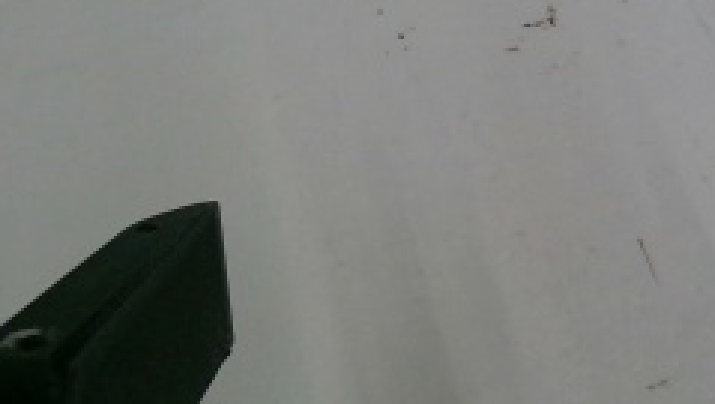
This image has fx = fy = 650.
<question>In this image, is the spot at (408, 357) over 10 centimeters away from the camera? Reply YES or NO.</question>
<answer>YES</answer>
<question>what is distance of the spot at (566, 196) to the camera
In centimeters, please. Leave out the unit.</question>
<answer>21.2</answer>
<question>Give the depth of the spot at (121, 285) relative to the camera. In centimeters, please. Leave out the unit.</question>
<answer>7.7</answer>
